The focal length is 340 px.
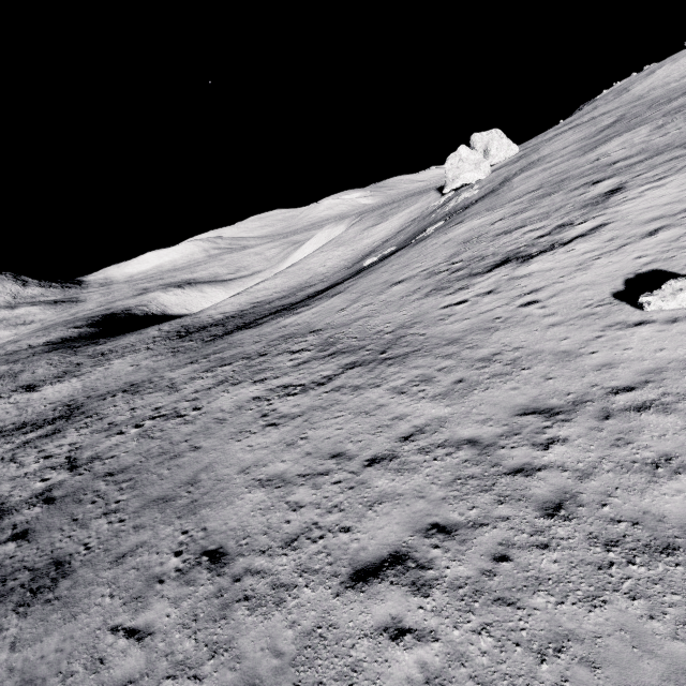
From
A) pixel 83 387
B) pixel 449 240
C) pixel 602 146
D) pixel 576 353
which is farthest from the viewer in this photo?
pixel 83 387

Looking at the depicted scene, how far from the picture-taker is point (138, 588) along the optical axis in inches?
348

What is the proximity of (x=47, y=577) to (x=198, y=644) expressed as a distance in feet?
23.4

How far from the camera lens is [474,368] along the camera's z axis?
11.6 meters

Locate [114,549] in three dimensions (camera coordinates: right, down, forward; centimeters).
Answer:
(-707, 637, 1059)

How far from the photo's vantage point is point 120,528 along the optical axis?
37.5ft

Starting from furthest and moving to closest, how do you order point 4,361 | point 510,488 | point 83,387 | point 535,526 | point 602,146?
point 4,361 > point 83,387 > point 602,146 > point 510,488 > point 535,526

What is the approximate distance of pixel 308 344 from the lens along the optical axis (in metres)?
21.2

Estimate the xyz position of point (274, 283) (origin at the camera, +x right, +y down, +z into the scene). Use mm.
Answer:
(-13221, -11555, 66625)

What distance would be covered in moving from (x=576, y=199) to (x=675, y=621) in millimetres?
22400

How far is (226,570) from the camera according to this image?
836cm

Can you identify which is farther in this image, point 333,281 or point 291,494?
point 333,281

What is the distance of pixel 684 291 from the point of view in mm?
9570

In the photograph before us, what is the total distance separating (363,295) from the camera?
25203 millimetres

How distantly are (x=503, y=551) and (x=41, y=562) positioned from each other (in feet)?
46.5

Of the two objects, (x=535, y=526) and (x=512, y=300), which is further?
(x=512, y=300)

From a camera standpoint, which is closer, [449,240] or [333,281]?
[449,240]

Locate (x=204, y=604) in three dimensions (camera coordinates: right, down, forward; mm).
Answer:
(-3138, 5900, 7754)

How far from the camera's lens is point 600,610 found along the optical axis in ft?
16.6

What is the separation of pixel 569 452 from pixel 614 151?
2933 cm

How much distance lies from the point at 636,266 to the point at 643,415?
773 cm

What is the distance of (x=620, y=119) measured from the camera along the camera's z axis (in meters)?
38.8

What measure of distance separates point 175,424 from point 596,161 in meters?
34.1
